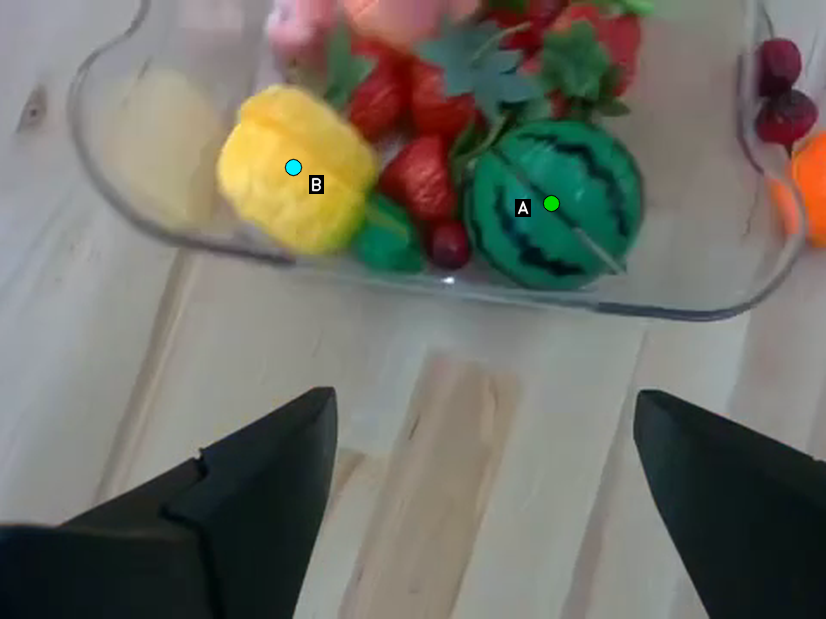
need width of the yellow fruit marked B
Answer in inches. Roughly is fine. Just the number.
2
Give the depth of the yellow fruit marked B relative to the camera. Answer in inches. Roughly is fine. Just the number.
7
